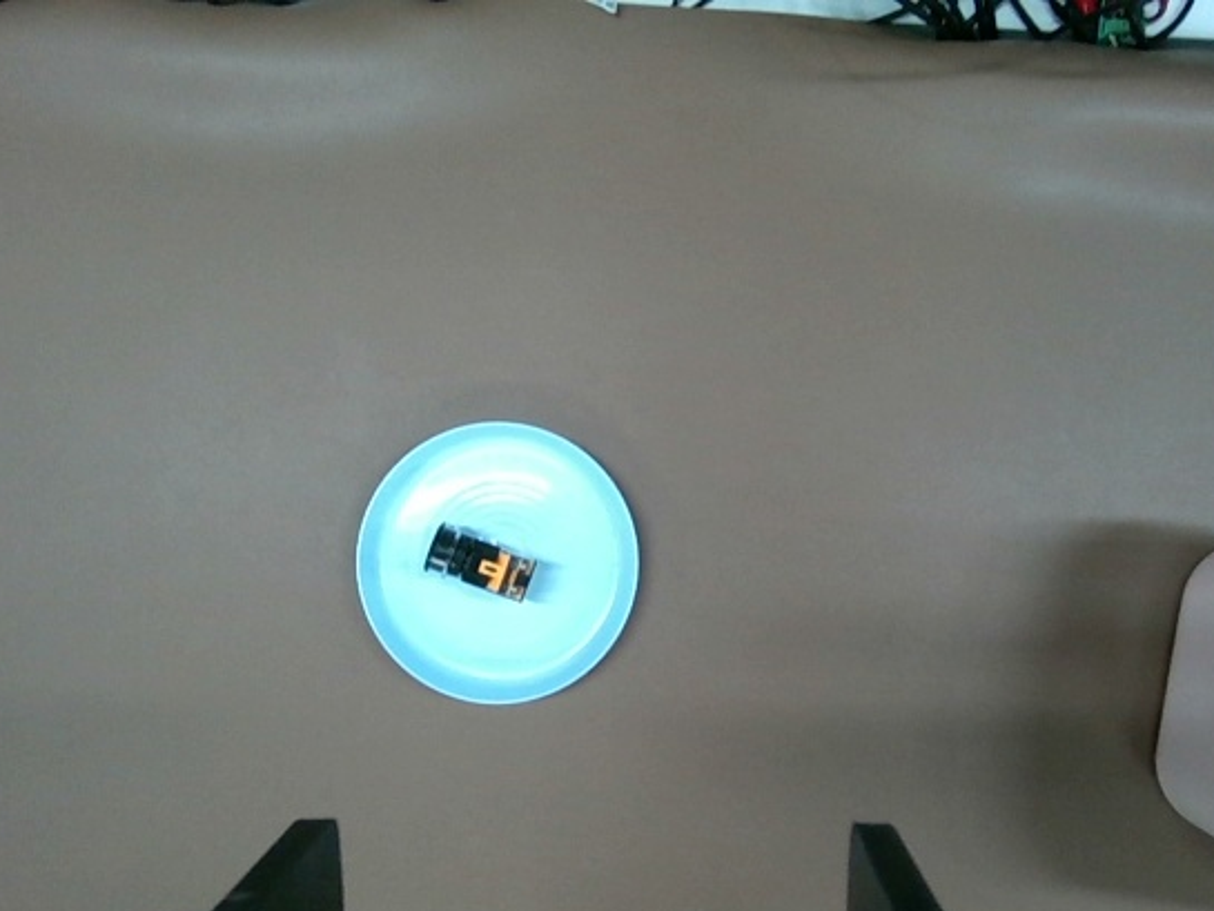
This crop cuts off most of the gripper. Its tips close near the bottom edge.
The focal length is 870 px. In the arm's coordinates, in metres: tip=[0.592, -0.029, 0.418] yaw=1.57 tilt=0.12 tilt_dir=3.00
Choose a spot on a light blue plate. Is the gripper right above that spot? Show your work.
Light blue plate: at (515, 484)
Where the gripper would land: (625, 655)
Offset right in the picture: about -0.071 m
Offset up in the picture: about 0.116 m
Picture right, in the arm's axes = (cos(yaw), sin(yaw)) = (cos(1.57), sin(1.57)) = (0.001, 1.000)
Picture up, in the arm's axes = (-sin(yaw), cos(yaw)) = (-1.000, 0.001)
Move = offset right * picture right + offset up * picture up = -0.071 * (0.001, 1.000) + 0.116 * (-1.000, 0.001) = (-0.116, -0.071) m
Target = tip + move = (0.592, -0.029) + (-0.116, -0.071) = (0.476, -0.100) m
Distance to move = sqrt((-0.116)^2 + (-0.071)^2) = 0.136 m
Lined up (within 0.02 m)? 0.136 >= 0.02, so no
